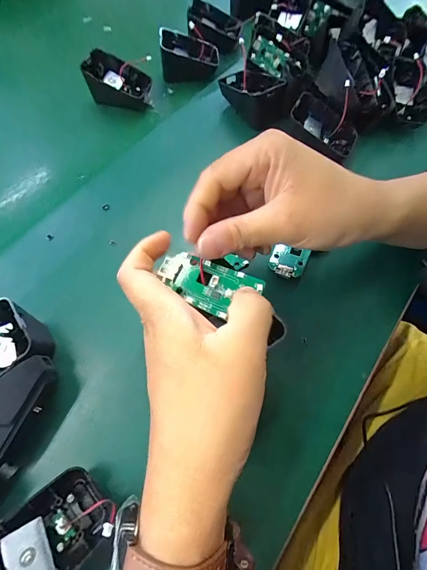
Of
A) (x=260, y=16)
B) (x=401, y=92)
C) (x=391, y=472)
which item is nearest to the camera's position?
(x=391, y=472)

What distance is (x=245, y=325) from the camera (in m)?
0.137

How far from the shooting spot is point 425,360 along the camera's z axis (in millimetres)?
376

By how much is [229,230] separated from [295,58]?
28.4 cm

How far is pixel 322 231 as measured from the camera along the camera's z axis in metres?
0.173

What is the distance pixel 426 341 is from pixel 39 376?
1.448 feet

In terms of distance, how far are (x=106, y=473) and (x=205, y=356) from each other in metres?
0.134

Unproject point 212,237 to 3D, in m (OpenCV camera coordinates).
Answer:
(-0.001, -0.028, 0.177)

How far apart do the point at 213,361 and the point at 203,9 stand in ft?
1.521

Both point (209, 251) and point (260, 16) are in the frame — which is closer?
point (209, 251)

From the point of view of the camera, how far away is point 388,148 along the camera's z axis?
33.6 centimetres

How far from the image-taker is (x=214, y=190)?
17.3cm

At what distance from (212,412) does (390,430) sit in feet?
1.012

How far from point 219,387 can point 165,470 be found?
0.040 m

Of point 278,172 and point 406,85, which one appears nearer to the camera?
point 278,172

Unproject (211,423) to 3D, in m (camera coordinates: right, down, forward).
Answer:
(-0.001, 0.056, 0.123)

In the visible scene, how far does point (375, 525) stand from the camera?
272 mm

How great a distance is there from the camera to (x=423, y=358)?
1.237ft

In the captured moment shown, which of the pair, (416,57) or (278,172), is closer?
(278,172)

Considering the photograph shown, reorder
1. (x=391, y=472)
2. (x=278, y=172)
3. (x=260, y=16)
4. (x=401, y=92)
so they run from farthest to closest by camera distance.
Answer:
(x=260, y=16) > (x=401, y=92) > (x=391, y=472) > (x=278, y=172)

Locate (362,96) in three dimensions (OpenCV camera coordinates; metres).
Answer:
(0.147, -0.186, 0.299)

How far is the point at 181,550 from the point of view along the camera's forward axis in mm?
114

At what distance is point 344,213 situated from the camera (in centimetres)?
17.1
